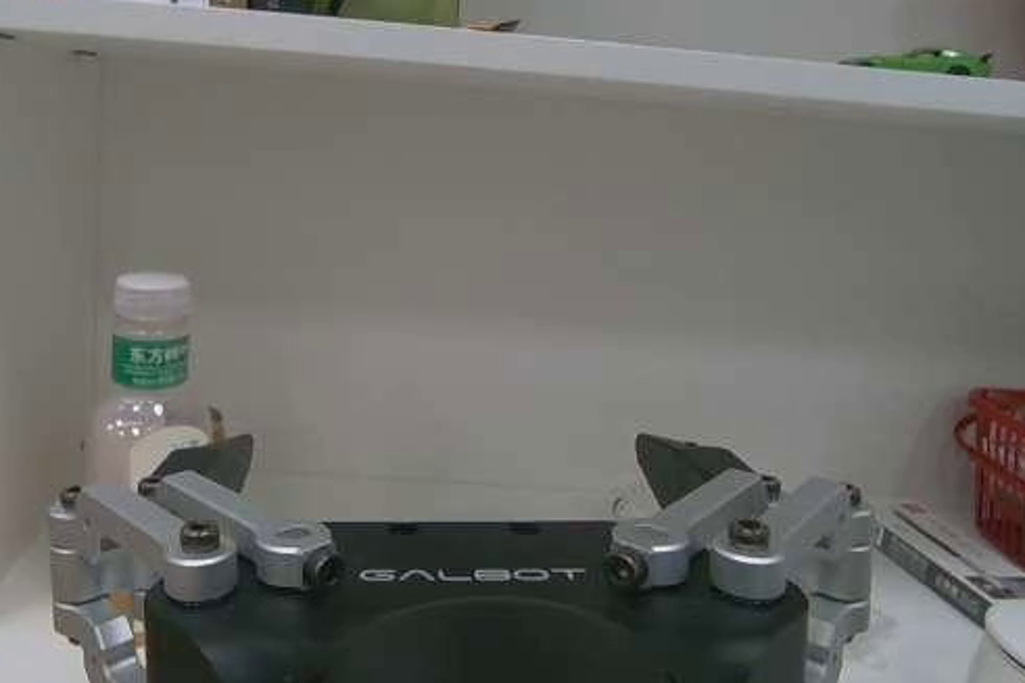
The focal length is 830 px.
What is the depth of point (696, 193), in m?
0.66
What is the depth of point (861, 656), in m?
0.51
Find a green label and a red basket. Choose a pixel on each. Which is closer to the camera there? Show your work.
Green label: pixel (142, 364), depth ≈ 43.7 cm
Red basket: pixel (1015, 429), depth ≈ 61.7 cm
Compare the depths: 43.7 < 61.7
Answer: green label
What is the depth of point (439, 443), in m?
0.69
